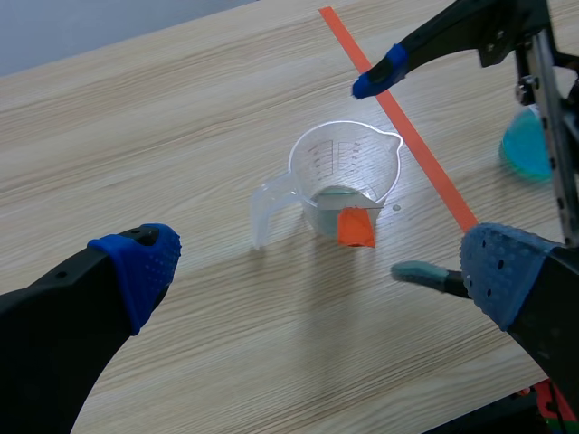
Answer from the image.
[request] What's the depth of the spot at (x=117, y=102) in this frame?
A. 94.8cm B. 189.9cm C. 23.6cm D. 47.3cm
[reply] D
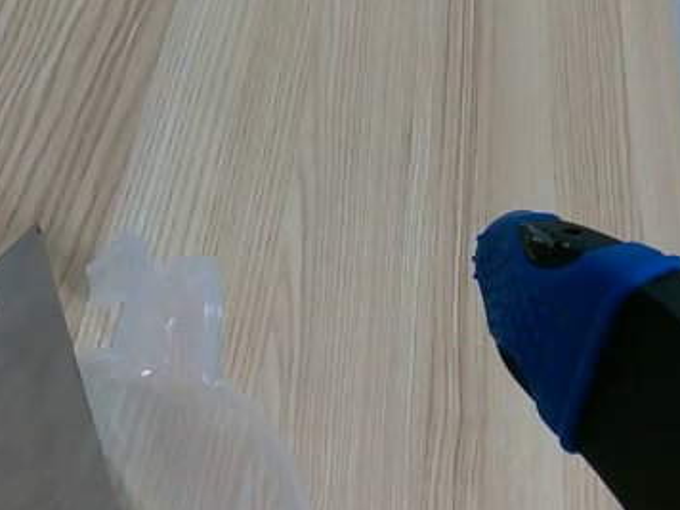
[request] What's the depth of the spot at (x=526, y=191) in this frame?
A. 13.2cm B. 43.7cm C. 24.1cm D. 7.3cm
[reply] B
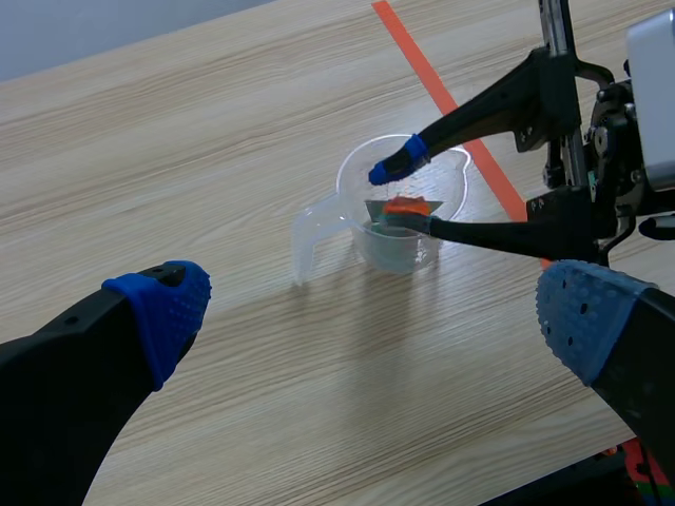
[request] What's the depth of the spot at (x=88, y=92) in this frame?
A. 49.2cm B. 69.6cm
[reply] A
